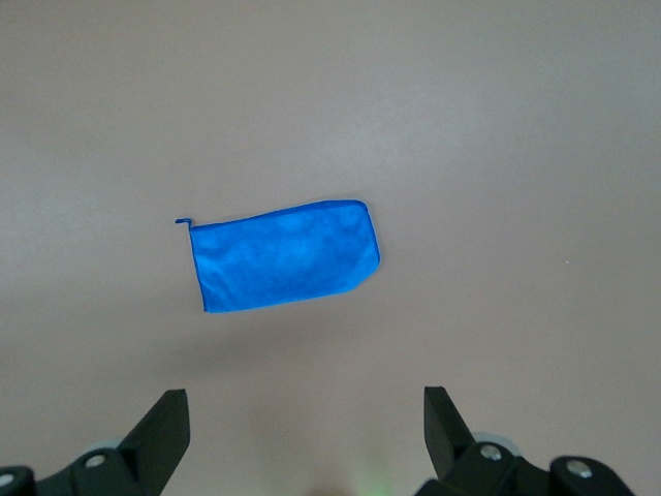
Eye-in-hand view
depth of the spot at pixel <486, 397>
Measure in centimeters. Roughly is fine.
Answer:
67 cm
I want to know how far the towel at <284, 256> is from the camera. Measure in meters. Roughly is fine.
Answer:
0.65 m
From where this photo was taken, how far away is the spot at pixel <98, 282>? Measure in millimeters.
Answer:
657 mm
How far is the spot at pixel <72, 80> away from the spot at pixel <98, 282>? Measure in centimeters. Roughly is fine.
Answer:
32 cm
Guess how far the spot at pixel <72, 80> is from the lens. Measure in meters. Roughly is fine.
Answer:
0.62 m
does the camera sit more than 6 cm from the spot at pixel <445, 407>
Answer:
yes
